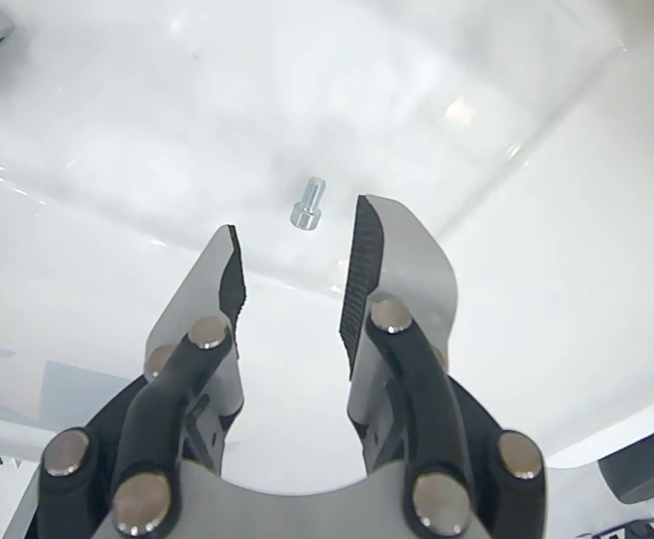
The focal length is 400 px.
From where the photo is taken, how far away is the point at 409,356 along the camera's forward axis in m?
0.083

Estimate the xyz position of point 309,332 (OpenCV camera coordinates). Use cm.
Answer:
(-1.2, 4.0, 26.1)

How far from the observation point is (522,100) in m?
0.157

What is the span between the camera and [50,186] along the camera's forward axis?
0.169 m

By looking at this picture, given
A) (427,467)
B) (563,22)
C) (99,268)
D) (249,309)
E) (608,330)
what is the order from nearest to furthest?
(427,467), (563,22), (99,268), (249,309), (608,330)

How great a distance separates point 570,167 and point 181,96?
6.96 inches

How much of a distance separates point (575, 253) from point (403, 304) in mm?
183

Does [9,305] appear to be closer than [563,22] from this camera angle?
No

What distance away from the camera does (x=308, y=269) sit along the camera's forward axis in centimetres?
22.1

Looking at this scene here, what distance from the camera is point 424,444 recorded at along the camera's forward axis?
69mm

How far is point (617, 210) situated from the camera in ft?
0.671

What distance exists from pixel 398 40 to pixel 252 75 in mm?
56

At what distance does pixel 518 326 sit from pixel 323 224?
16.2 cm

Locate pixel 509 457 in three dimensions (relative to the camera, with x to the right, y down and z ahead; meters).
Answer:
(0.031, 0.032, 0.073)

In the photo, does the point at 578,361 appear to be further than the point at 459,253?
Yes

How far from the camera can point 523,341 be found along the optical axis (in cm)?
28.9

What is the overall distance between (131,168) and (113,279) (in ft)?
0.247

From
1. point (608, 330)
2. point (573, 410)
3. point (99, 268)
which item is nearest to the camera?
point (99, 268)

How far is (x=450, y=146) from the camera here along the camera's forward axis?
17.2 cm

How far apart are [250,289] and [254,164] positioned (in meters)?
0.082

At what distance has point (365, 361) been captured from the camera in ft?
0.295

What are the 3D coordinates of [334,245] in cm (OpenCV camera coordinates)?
(0.3, -1.1, 21.1)
